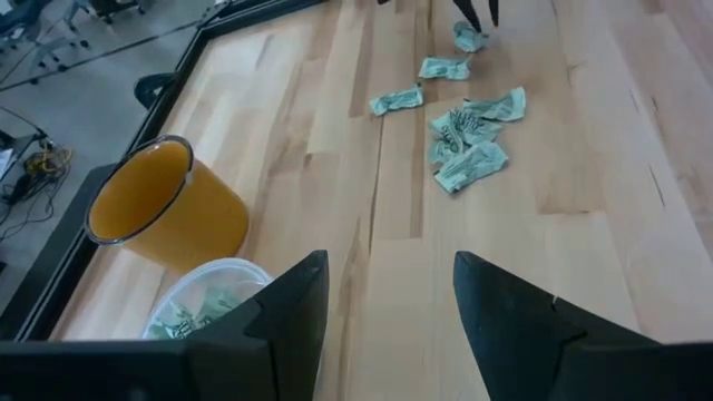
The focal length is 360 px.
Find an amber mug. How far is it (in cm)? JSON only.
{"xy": [164, 211], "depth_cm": 27.8}
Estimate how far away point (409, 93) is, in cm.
37.6
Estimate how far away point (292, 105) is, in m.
0.454
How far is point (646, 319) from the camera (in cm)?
21.2
